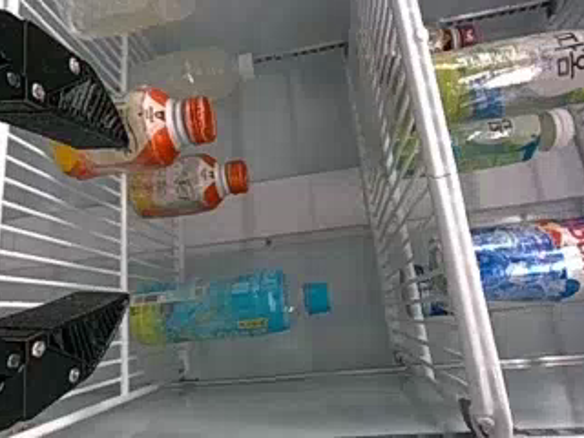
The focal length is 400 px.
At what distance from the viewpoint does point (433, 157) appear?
8.81 inches

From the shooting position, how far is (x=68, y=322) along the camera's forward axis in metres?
0.126

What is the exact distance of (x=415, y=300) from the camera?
349 millimetres

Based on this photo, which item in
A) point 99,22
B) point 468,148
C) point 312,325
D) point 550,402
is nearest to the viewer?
point 550,402

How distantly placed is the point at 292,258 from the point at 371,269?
0.355 ft

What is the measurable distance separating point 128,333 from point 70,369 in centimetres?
29.2

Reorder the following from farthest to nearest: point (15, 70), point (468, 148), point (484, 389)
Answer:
point (468, 148), point (484, 389), point (15, 70)

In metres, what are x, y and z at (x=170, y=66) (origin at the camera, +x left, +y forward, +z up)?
(0.143, 0.453, 0.179)

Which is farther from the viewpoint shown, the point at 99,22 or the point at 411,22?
the point at 99,22

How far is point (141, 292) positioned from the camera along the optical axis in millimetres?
405

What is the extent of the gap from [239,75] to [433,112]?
0.301m

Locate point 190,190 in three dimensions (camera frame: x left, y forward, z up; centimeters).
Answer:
(10.8, 41.5, 3.0)

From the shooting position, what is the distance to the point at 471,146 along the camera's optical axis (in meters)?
0.403

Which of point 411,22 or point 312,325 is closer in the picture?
point 411,22

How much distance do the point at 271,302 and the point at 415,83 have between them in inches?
9.03

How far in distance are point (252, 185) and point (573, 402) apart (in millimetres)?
433

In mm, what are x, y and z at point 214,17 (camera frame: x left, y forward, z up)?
(103, 511, 266)

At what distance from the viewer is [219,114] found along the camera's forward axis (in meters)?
0.635

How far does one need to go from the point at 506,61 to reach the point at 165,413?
1.296ft

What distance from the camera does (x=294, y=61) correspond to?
62.1 centimetres

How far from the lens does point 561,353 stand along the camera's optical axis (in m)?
0.509

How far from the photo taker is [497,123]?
395mm

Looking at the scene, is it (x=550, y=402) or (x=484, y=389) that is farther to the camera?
(x=550, y=402)
